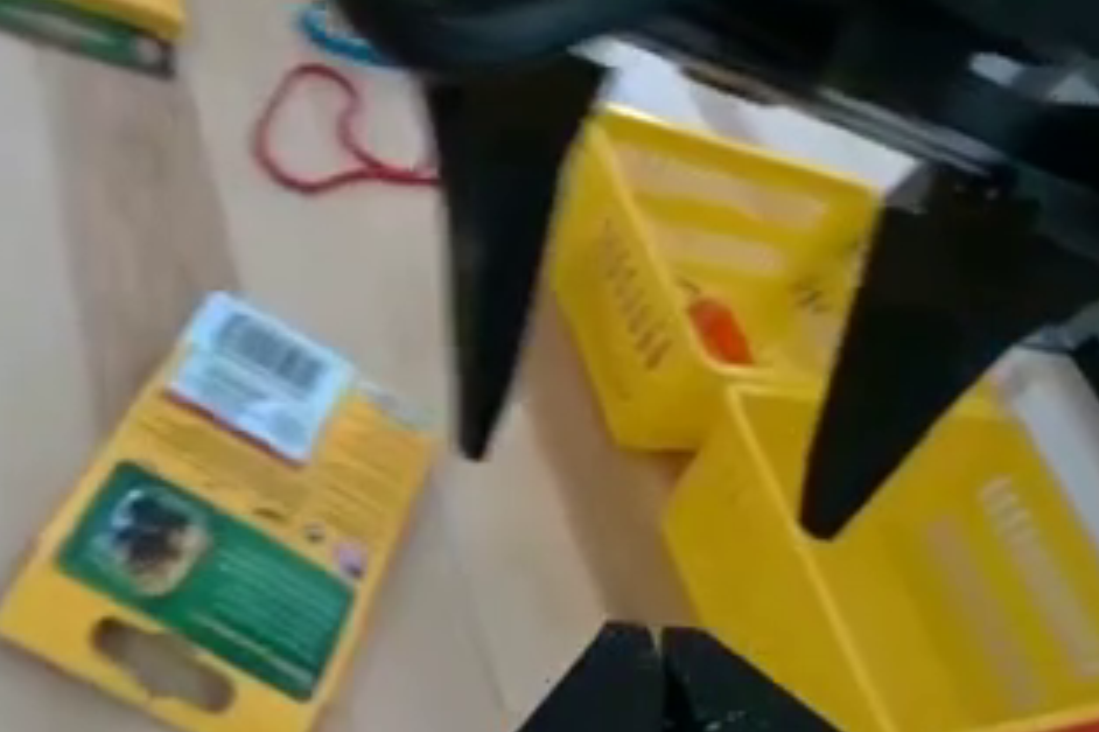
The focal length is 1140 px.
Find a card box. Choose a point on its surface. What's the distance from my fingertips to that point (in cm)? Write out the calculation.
Where the fingertips would meet: at (659, 671), depth ≈ 10.9 cm
Card box: at (229, 530), depth ≈ 25.9 cm
Forward = object depth − fingertip depth = 25.9 − 10.9 = 15.0 cm
Right of the fingertips ≈ -8.3 cm
Down from the fingertips ≈ -0.6 cm
Distance = √(forward² + right² + down²) = √(15.0² + (-8.3)² + (-0.6)²) = 17.2 cm
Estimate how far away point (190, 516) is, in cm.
25.6
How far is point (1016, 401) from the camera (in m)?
0.562
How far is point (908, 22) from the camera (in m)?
0.186
